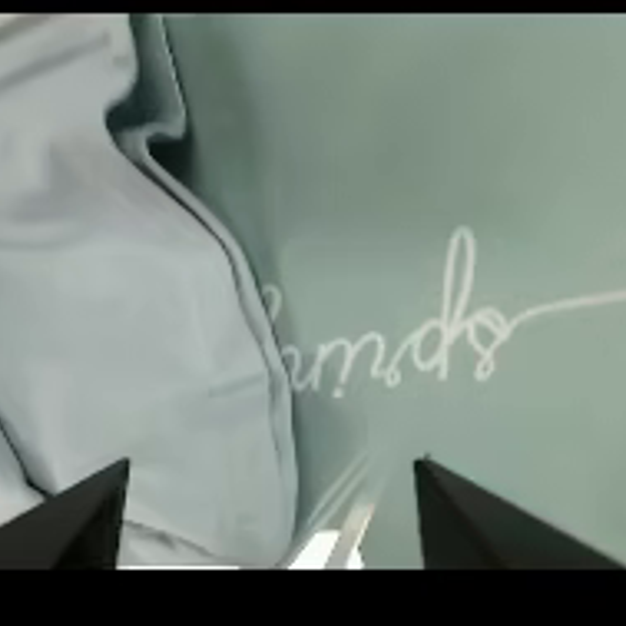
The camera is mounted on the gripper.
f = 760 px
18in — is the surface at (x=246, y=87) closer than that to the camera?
yes
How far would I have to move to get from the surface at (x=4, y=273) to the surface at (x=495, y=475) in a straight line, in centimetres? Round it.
21cm
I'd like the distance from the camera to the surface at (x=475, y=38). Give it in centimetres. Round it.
20cm
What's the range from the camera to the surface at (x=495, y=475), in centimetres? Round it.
24cm
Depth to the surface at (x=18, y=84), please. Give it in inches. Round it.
11in
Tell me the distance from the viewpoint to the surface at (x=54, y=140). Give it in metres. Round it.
0.27m
